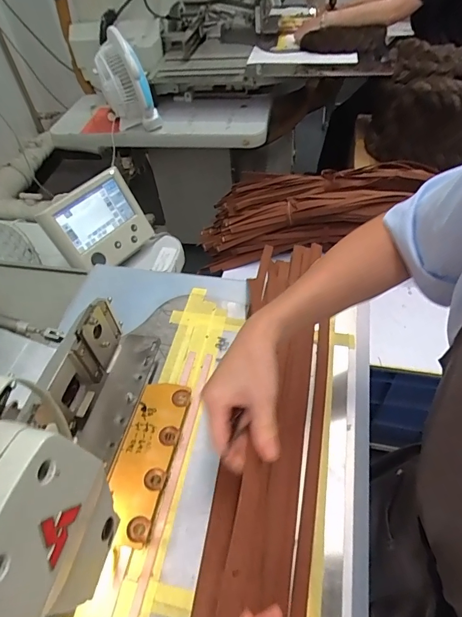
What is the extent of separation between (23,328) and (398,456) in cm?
52.7

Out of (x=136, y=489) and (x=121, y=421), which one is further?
(x=121, y=421)

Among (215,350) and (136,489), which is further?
(215,350)

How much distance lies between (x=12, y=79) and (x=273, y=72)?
1766 millimetres

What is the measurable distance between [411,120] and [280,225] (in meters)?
0.478

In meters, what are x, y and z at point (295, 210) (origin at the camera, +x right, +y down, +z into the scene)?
(0.181, -0.274, 1.089)

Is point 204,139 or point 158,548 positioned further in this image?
point 204,139

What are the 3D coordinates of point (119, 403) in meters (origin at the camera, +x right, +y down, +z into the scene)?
(-0.138, 0.117, 0.476)

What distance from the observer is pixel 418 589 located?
0.381m

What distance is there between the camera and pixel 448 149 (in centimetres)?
109.5

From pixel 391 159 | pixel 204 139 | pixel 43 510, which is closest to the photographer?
pixel 43 510

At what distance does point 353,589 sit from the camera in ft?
1.239

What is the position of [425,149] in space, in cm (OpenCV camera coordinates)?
(55.5, -45.3, 110.7)

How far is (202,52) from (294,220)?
2.719 feet

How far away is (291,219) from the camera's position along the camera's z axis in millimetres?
1097

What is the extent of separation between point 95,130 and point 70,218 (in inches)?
30.27

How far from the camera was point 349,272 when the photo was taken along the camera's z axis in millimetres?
396

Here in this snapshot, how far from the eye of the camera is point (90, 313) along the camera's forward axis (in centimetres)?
46.1

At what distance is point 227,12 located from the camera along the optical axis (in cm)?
149.5

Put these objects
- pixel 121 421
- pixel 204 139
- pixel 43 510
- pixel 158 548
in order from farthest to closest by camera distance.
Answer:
pixel 204 139 → pixel 121 421 → pixel 158 548 → pixel 43 510

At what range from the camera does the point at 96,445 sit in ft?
1.458

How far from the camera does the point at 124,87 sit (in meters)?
1.212

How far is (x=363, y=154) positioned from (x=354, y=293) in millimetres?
1078
